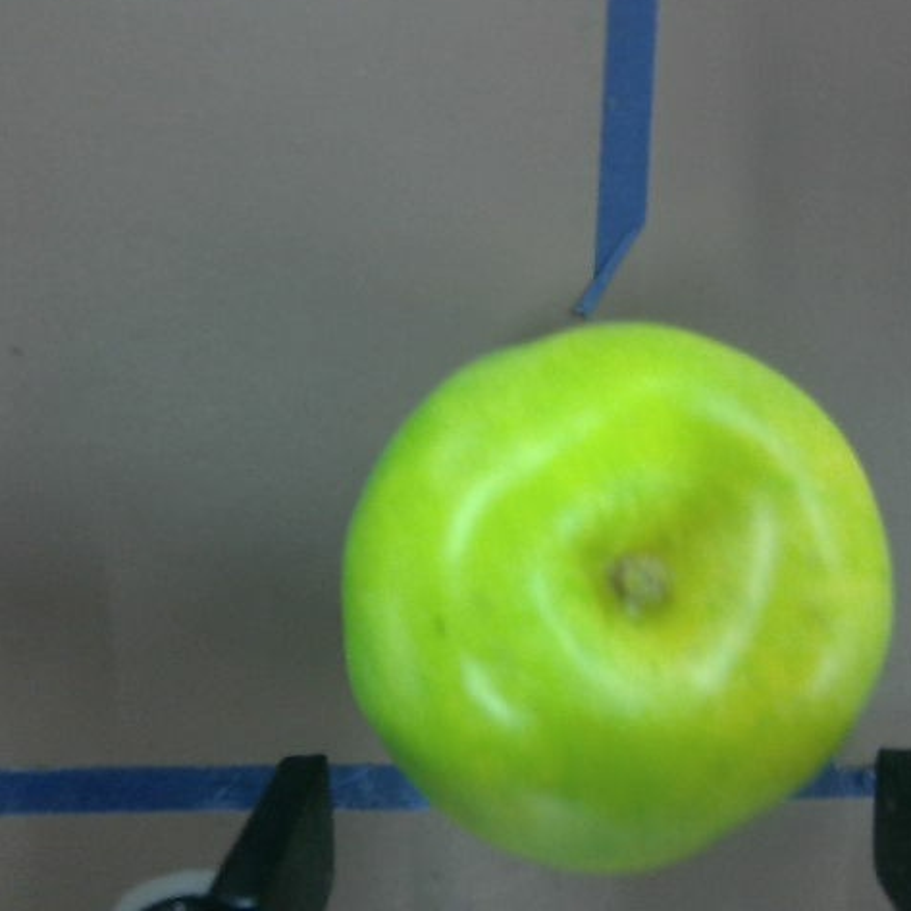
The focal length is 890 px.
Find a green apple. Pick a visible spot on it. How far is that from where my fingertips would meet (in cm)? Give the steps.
Where the fingertips would meet: at (596, 772), depth ≈ 16.0 cm
Green apple: at (619, 572), depth ≈ 13.6 cm
Ahead = object depth - fingertip depth = 13.6 - 16.0 = -2.4 cm
Right of the fingertips ≈ 0.2 cm
Down from the fingertips ≈ -3.9 cm
Total distance = √(ahead² + right² + down²) = √((-2.4)² + 0.2² + (-3.9)²) = 4.6 cm
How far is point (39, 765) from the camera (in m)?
0.186
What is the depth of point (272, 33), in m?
0.173
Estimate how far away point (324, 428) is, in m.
0.183
